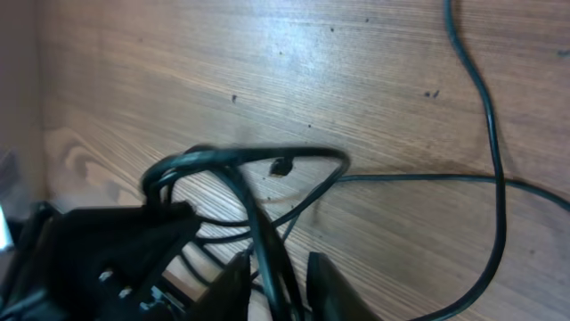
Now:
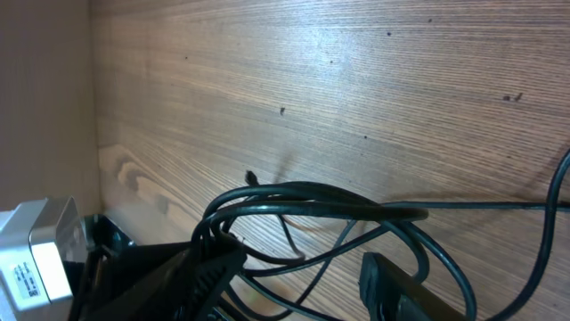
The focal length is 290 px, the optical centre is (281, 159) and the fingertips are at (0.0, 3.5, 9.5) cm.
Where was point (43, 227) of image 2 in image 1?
out of view
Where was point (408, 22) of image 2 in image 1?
[348, 21]
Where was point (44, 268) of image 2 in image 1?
out of view
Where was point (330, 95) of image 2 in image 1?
[279, 85]
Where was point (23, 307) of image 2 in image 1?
out of view
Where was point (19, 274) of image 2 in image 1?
out of view
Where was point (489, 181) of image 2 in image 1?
[412, 168]
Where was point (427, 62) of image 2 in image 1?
[364, 59]
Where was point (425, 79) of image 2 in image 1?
[362, 74]
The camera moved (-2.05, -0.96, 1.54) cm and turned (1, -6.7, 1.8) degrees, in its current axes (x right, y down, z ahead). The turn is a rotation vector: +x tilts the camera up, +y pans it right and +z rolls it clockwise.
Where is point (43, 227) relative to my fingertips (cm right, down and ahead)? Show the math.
Match in image 1: out of view, so can't triangulate
Estimated depth: about 13.3 cm
Right of the camera: about -11.1 cm
Down from the camera: about 3.2 cm
Offset = (right, down, depth) - fingertips = (-11.1, 3.2, 13.3) - (0.0, 3.5, 9.5) = (-11.1, -0.3, 3.8) cm
Would closing now pinch that exact spot? no
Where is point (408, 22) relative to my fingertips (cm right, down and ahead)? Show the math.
Match in image 1: (348, 21)
Lens distortion: small
With the camera's turn undone = (348, 21) rotated by (-1, 6.7, -1.8) degrees = (380, 20)
Disparity in x = 380 - 408 = -28 px
Pixels from centre = 380 - 281 = 99 px
Depth = (focal length * move right - pixels from centre * move ahead) / disparity = (290 * (-2.05) - 99 * 1.54) / (-28) = (-594.5 - 152.46) / (-28) = -746.96 / (-28) = 26.7 cm
Right of the camera = (x - centre x) * depth / focal length = (408 - 281) * 26.7 / 290 = 11.7 cm
Down from the camera = (y - centre y) * depth / focal length = (22 - 159) * 26.7 / 290 = -12.6 cm
Offset = (right, down, depth) - fingertips = (11.7, -12.6, 26.7) - (0.0, 3.5, 9.5) = (11.7, -16.1, 17.2) cm
Would closing now pinch that exact spot? no
